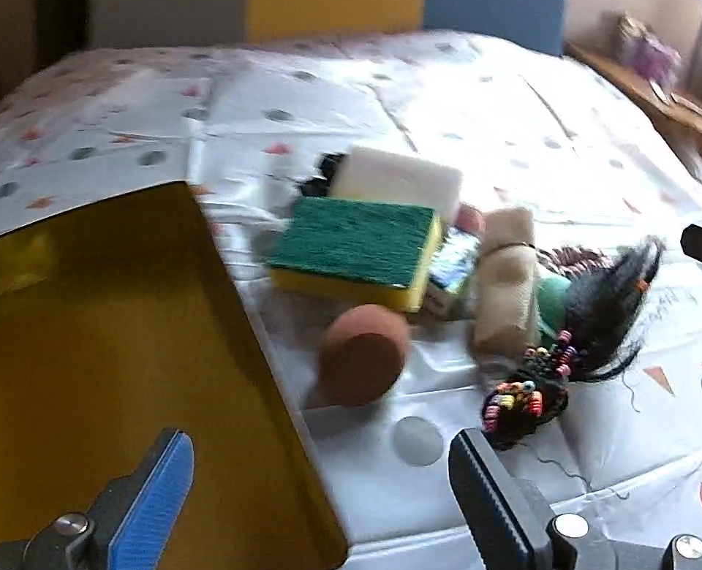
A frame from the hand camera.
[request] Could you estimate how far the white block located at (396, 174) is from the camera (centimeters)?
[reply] 34.3 cm
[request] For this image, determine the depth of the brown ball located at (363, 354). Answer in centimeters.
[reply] 23.7 cm
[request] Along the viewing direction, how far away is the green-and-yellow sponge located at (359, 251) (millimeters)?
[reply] 284 mm
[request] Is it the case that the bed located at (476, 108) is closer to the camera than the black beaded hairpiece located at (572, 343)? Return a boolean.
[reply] false
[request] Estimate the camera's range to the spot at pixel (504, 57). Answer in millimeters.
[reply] 708 mm
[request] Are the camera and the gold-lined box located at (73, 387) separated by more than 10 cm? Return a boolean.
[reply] true
